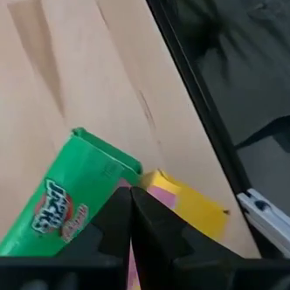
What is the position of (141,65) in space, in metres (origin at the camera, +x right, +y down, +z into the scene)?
(-0.004, -0.082, 0.294)

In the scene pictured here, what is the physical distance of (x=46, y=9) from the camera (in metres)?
0.270

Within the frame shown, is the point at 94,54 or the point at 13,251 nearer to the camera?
the point at 13,251

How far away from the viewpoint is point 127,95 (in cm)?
28.2

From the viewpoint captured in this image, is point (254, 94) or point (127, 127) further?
point (254, 94)

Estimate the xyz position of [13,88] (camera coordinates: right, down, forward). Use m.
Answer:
(-0.119, -0.051, 0.245)

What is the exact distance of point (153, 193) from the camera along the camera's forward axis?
134mm

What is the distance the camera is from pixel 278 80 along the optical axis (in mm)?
594

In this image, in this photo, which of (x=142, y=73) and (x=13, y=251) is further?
(x=142, y=73)

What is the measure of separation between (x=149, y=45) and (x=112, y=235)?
0.266 metres

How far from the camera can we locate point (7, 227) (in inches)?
8.70

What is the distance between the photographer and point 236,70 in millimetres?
573

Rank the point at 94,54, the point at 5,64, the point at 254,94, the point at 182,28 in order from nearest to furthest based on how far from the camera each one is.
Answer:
1. the point at 5,64
2. the point at 94,54
3. the point at 182,28
4. the point at 254,94

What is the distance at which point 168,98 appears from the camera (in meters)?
0.297

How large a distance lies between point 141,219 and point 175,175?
20.2 centimetres

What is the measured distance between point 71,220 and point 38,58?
0.192 meters

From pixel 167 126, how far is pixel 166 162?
3.6 centimetres

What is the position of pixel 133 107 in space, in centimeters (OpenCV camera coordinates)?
(-1.2, -3.6, 28.1)

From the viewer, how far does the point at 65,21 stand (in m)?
0.274

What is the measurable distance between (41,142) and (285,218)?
0.234 metres

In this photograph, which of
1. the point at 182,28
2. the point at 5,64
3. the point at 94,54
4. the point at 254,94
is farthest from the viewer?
the point at 254,94

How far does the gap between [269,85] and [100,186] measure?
1.789ft

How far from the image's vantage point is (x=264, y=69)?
590 millimetres
